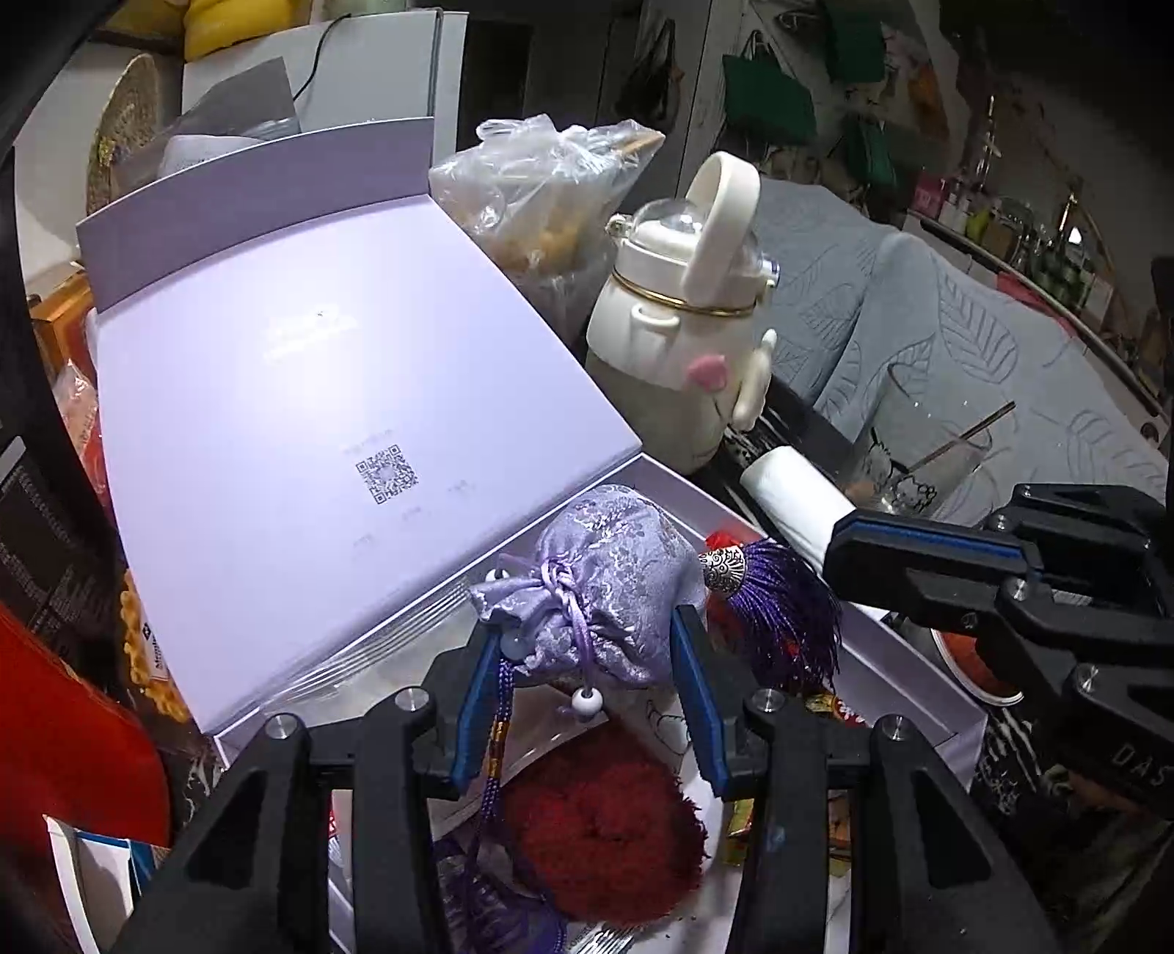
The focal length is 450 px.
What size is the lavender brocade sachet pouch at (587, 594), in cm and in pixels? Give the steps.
Physical size ≈ 5.0 cm
Opposite edges: (539, 537), (662, 685)
Size in pixels = √((662 − 539)² + (685 − 537)²) = 192 px
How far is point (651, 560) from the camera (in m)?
0.115
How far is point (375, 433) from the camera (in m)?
0.162
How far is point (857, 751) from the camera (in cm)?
6.2
